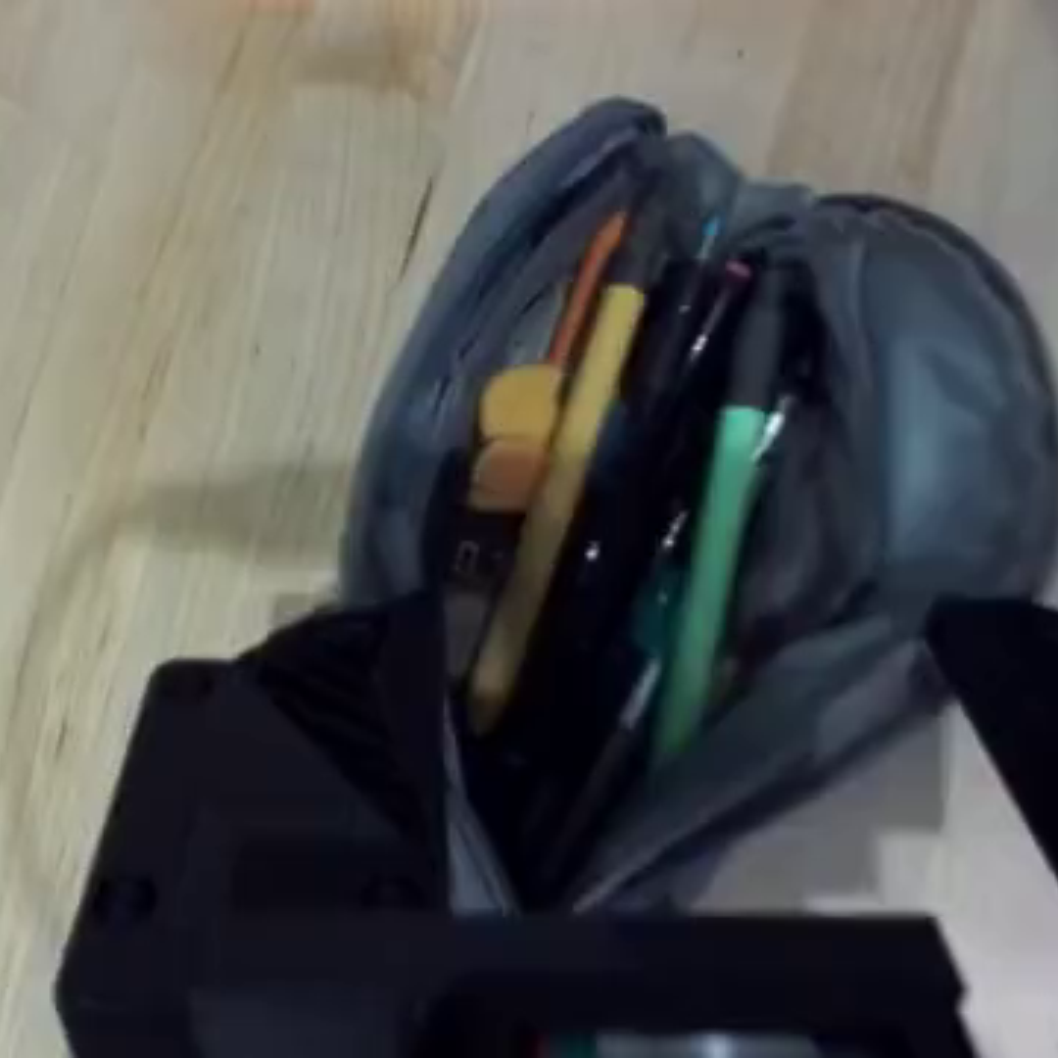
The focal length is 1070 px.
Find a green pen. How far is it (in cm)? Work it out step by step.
Location: (759, 401)
Edge pixels: (682, 747), (786, 271)
Size in pixels = √((786 - 682)² + (747 - 271)²) = 487 px
Physical size ≈ 11.5 cm
Distance from the camera = focal length × physical size / size in pixels = 1070 × 11.5 / 487 = 25.3 cm
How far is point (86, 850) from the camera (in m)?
0.295
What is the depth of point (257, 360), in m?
0.302
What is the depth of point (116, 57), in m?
0.308
